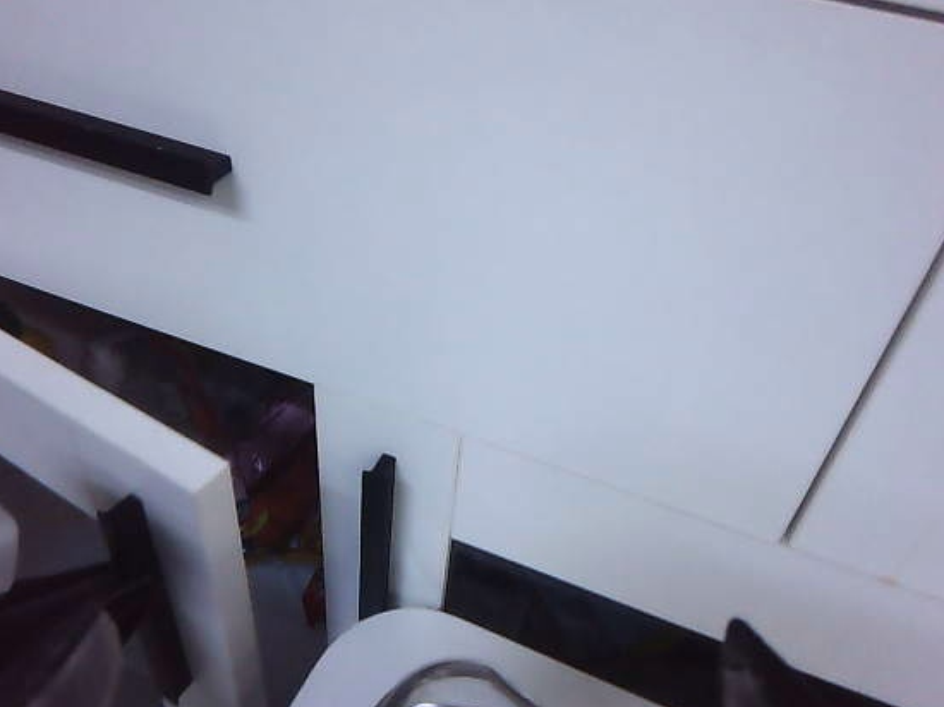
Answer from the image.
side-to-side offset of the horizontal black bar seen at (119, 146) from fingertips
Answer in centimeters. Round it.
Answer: 12cm to the left
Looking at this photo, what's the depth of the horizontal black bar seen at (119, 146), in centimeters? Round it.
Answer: 27cm
